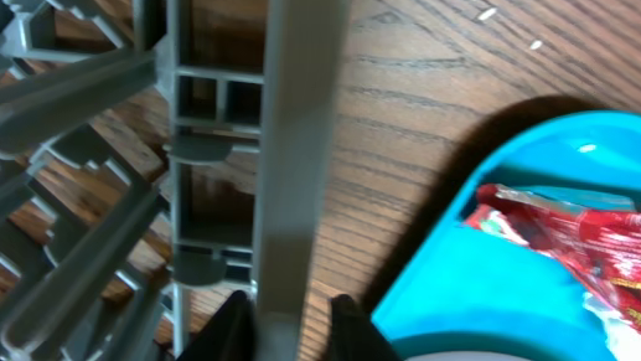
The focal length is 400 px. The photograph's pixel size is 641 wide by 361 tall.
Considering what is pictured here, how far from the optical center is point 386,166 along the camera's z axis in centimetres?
17.4

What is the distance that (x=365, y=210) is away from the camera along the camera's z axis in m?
0.183

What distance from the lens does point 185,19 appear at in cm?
13.8

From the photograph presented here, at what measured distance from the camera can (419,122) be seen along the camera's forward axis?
16.7 centimetres

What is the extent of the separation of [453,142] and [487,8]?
5.2cm

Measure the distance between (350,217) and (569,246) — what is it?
0.287ft

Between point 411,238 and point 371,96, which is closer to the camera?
point 371,96

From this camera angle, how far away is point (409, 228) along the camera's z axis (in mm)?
187

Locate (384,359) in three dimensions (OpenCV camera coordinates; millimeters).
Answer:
(10, 28, 65)

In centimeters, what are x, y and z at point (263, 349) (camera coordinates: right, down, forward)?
(-1.1, 3.2, 7.8)

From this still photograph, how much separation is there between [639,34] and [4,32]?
0.234 meters

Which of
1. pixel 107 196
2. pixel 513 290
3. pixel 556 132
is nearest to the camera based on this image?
pixel 556 132

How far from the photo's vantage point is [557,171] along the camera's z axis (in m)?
0.171

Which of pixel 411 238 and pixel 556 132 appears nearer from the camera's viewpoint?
pixel 556 132

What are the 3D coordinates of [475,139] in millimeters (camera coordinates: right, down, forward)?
(64, -17, 170)

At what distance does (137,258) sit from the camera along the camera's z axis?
0.188m

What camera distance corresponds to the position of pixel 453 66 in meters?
0.158

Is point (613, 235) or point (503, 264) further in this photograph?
point (503, 264)

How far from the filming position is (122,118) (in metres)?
0.161

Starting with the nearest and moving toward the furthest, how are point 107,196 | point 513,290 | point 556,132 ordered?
1. point 556,132
2. point 107,196
3. point 513,290

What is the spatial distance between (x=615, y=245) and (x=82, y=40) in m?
0.223

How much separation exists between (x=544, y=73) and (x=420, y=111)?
4.9cm

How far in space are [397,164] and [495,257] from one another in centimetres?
6.6
